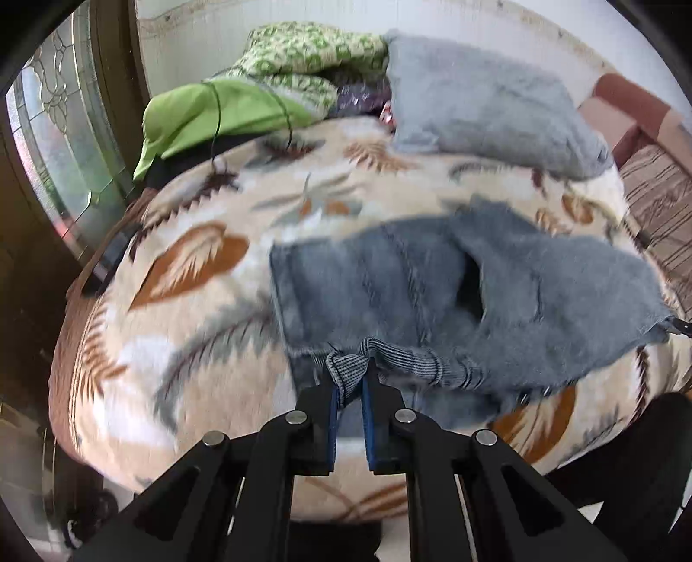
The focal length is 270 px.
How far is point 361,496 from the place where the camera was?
0.512 feet

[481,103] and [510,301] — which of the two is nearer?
[510,301]

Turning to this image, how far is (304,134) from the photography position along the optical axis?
0.488 m

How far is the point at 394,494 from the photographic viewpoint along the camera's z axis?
156 millimetres

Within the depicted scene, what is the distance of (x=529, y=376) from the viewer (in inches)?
6.65

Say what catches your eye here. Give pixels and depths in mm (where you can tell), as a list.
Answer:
- leaf-patterned blanket (185, 268): 264 mm
- grey pillow (485, 104): 404 mm
- bright green cloth (203, 117): 367 mm
- glass door (56, 143)

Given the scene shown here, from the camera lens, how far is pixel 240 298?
0.243 metres

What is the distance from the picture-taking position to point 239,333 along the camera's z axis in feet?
0.725

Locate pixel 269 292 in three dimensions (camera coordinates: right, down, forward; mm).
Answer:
(-72, -5, 250)

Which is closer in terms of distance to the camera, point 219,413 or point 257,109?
point 219,413

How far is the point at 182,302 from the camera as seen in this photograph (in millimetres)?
239

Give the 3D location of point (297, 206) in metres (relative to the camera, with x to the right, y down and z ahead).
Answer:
(-0.065, -0.124, 0.346)

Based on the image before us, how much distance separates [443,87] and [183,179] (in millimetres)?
555

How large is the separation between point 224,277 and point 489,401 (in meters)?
0.273

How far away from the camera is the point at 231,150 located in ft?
1.283

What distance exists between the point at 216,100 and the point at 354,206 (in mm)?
357

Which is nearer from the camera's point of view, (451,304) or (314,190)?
(451,304)

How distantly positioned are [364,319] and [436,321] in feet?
0.174
